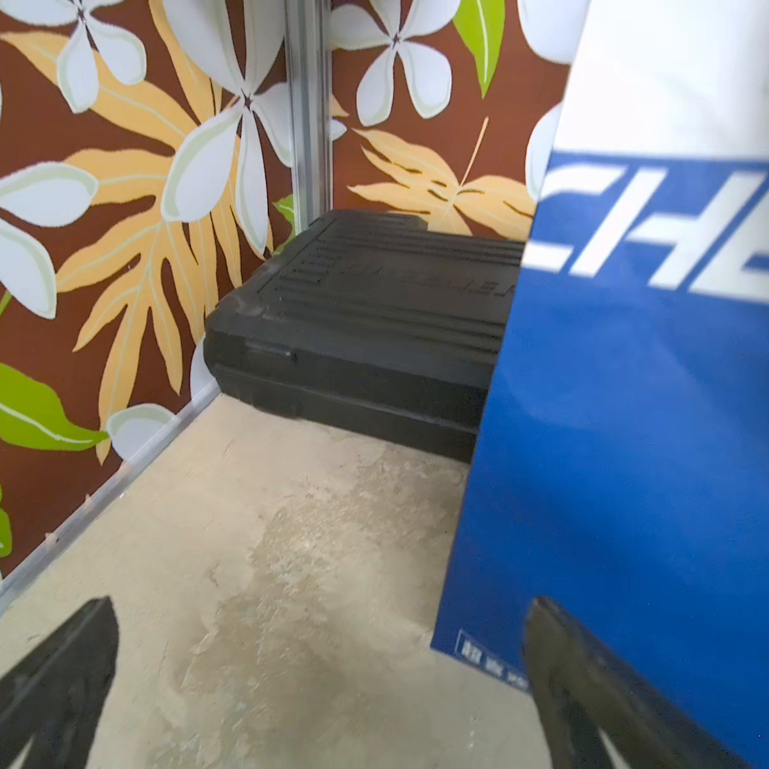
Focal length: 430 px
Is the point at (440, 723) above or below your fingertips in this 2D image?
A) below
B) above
A
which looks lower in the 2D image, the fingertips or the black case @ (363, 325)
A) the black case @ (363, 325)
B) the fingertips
B
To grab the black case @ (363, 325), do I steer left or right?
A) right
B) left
A
